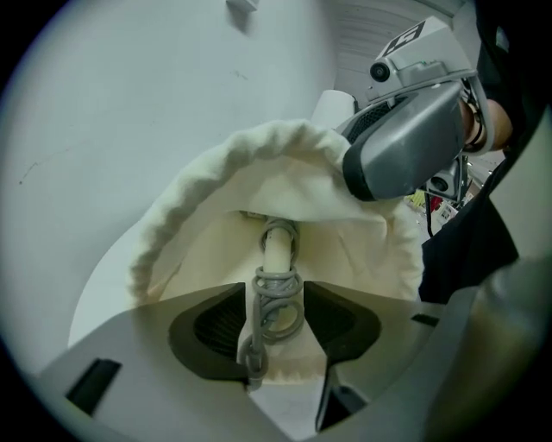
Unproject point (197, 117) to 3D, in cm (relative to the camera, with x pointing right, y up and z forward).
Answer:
(-19.3, 24.9, 23.5)

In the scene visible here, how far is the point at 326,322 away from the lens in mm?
64

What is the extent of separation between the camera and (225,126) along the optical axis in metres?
0.320

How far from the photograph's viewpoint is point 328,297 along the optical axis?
0.209 ft

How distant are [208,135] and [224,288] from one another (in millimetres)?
376

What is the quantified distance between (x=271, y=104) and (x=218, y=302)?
667 millimetres

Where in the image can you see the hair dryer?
[279, 249]

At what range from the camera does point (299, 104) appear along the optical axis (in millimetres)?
633

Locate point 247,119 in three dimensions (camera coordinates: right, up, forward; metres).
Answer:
(-0.105, 0.354, 0.381)

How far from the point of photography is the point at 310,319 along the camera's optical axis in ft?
0.270

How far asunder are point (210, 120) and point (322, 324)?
0.437m

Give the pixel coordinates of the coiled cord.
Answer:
(279, 305)

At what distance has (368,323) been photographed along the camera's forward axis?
3.7 centimetres

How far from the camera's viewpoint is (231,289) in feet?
0.254

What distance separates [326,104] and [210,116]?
1.525ft

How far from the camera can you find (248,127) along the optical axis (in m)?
0.405
